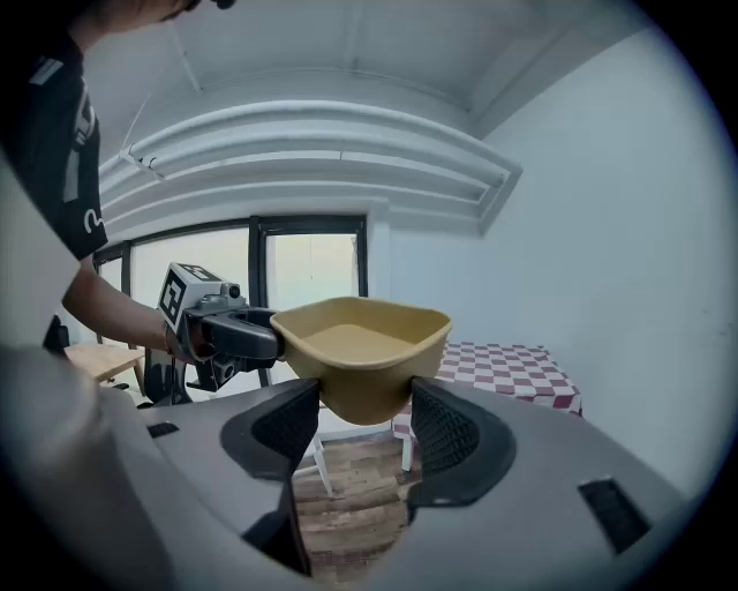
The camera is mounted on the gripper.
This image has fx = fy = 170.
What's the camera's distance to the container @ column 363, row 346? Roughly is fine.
The camera is separated from the container @ column 363, row 346 by 15 centimeters.

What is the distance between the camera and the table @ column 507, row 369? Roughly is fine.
The table @ column 507, row 369 appears at a camera distance of 70 centimeters.

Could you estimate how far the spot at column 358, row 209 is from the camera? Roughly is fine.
From the lens, the spot at column 358, row 209 is about 129 centimeters away.

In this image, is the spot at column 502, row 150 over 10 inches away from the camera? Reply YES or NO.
YES

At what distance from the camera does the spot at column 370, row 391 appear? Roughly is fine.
The z-distance from the camera to the spot at column 370, row 391 is 9 centimeters.

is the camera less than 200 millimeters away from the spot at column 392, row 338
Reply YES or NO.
YES

